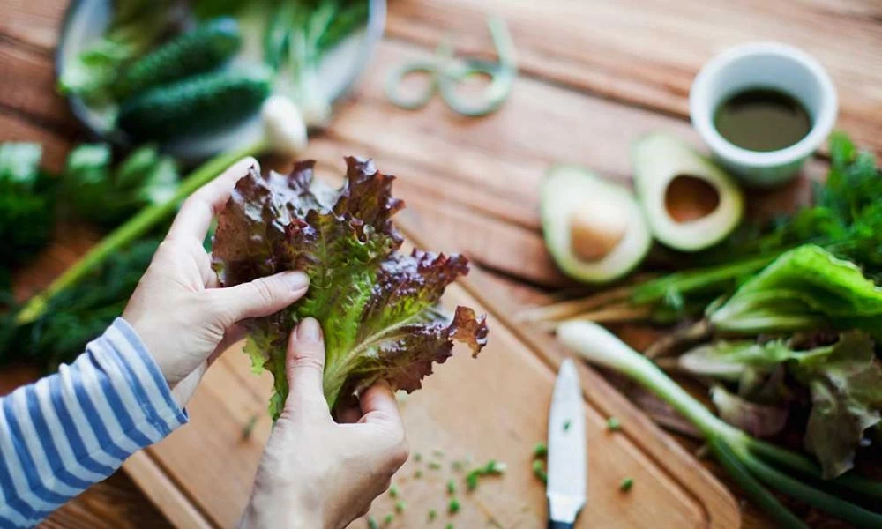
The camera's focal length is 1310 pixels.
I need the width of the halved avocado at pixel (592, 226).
0.075 m
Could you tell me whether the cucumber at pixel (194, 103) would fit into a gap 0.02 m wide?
nope
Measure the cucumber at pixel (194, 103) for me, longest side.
0.123 m
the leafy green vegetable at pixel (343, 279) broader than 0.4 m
nope
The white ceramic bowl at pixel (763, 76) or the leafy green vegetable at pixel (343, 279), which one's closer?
the leafy green vegetable
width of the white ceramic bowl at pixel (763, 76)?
0.103 m
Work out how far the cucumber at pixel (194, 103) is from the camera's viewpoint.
1.015 m
